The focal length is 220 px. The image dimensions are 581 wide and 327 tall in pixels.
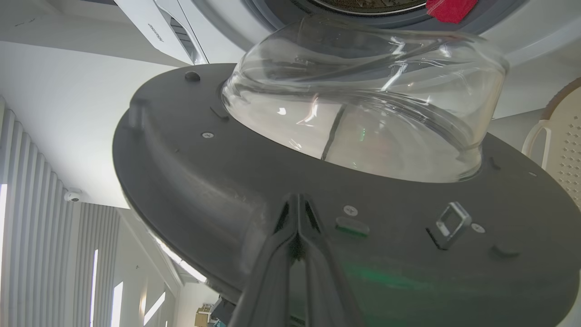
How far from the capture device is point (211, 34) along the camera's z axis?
386mm

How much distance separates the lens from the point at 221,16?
32.8 centimetres

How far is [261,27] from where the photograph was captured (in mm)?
330

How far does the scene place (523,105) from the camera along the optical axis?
369 millimetres

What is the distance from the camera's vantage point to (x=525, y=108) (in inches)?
14.82

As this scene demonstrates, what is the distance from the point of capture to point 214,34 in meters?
0.38

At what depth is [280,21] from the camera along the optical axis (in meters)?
0.32

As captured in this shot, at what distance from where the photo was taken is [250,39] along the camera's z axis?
365mm
